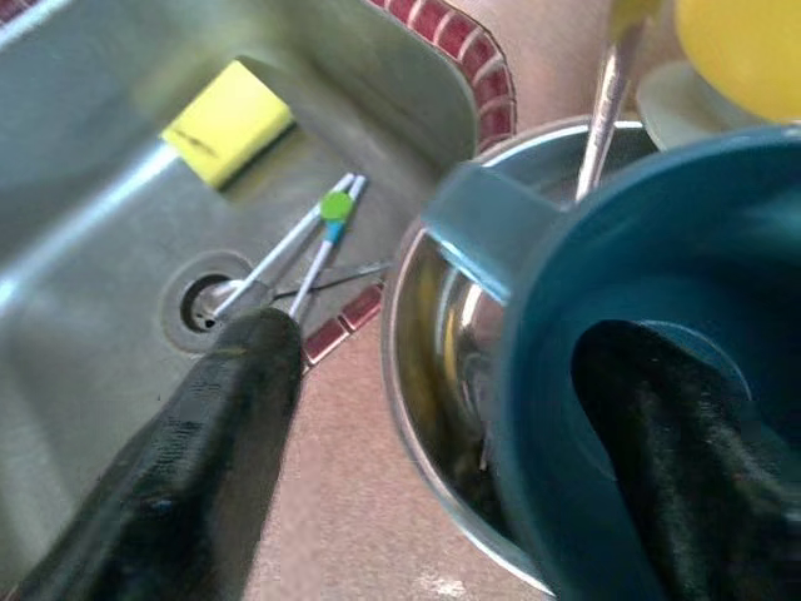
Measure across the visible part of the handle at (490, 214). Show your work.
True span ≈ 2.2 cm
Edges: (458, 267), (512, 180)
Span in the image = √((512 − 458)² + (267 − 180)²) = 102 px
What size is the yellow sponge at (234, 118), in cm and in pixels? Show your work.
True span ≈ 8.9 cm
Edges: (188, 162), (267, 87)
Span in the image = √((267 − 188)² + (162 − 87)²) = 109 px
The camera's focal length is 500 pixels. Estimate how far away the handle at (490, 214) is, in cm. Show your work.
Depth = focal length × true span / span in the image = 500 × 2.2 / 102 = 10.8 cm
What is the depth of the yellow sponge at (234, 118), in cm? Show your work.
Depth = focal length × true span / span in the image = 500 × 8.9 / 109 = 40.8 cm
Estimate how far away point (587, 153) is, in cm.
15.3
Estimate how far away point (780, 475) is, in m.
0.056
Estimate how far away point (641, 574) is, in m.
0.070
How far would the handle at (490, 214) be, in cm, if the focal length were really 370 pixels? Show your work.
Depth = focal length × true span / span in the image = 370 × 2.2 / 102 = 8.0 cm
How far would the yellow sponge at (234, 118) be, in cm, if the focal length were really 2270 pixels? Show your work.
Depth = focal length × true span / span in the image = 2270 × 8.9 / 109 = 185.3 cm
